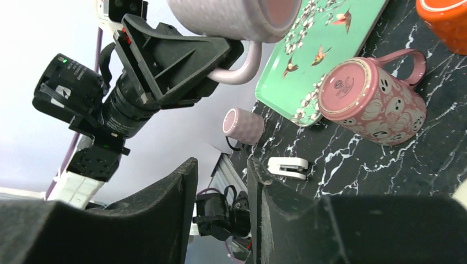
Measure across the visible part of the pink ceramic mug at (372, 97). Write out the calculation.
True size: about 13.1 cm
Endpoints: (318, 97), (421, 97)
Size in the image = 421 - 318 = 103 px
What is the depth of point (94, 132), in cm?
30.1
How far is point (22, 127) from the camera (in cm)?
60.9
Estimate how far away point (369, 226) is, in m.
0.031
